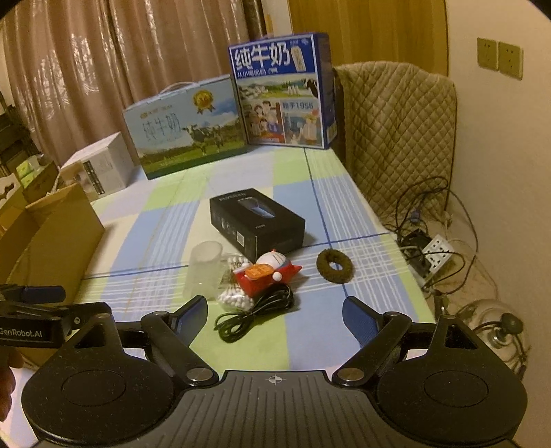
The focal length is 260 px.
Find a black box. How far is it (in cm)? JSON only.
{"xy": [257, 224], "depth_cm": 31.6}
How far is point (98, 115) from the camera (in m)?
1.225
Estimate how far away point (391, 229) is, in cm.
78.7
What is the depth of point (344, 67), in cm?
53.2
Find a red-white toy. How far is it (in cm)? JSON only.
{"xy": [272, 268], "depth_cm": 27.6}
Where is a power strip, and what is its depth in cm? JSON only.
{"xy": [439, 244], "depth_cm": 60.9}
